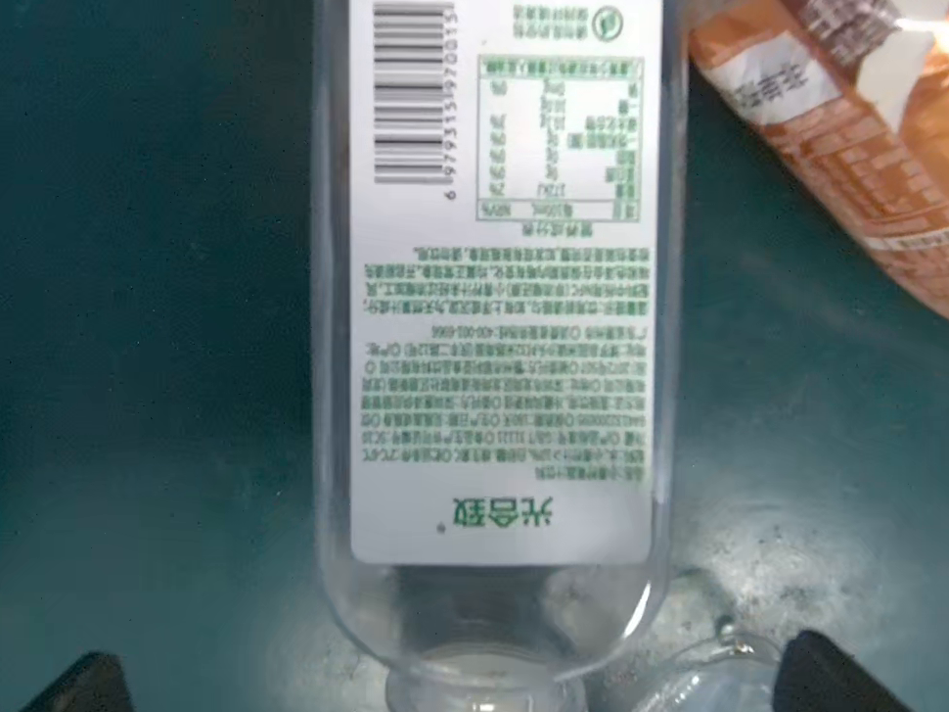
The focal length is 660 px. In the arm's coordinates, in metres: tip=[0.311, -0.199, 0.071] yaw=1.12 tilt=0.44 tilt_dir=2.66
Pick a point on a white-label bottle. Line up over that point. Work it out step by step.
White-label bottle: at (504, 281)
Spot straight below the gripper: (430, 621)
Error right in the image: about 0.012 m
Error up in the image: about 0.053 m
Image right, in the arm's axes = (cos(yaw), sin(yaw)) = (cos(1.12), sin(1.12)) = (0.436, 0.900)
Image up, in the arm's axes = (-sin(yaw), cos(yaw)) = (-0.900, 0.436)
Move = error right * image right + error up * image up = 0.012 * (0.436, 0.900) + 0.053 * (-0.900, 0.436) = (-0.042, 0.034) m
New position = tip + move = (0.311, -0.199) + (-0.042, 0.034) = (0.269, -0.165) m
Distance to move = sqrt((-0.042)^2 + 0.034^2) = 0.054 m
Lined up already (within 0.02 m)? 0.054 >= 0.02, so no
